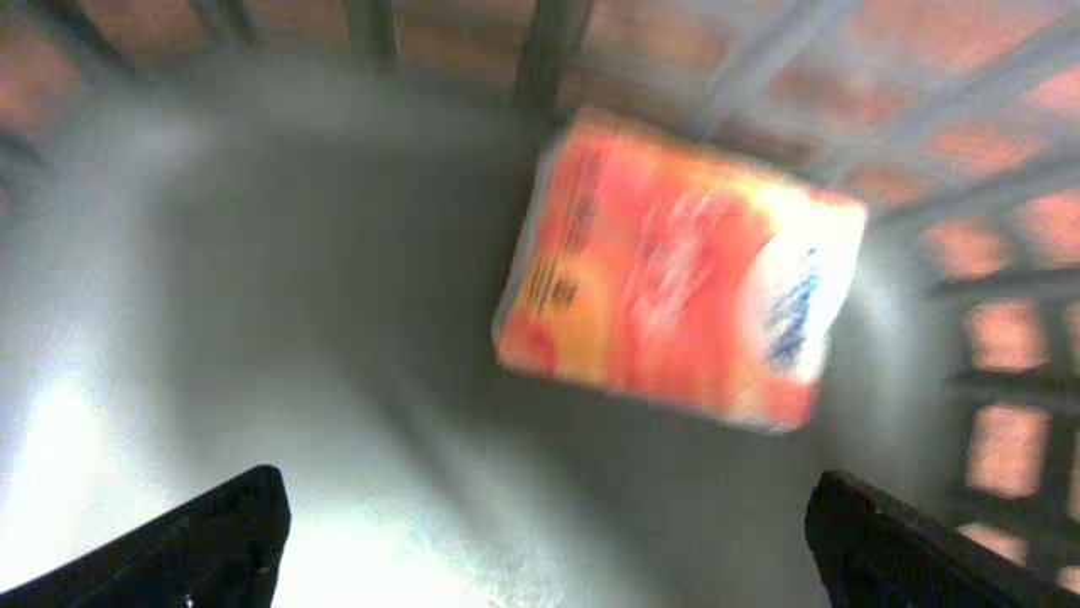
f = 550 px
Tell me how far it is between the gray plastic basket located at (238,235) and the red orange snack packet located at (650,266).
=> Roughly 9.0 centimeters in a straight line.
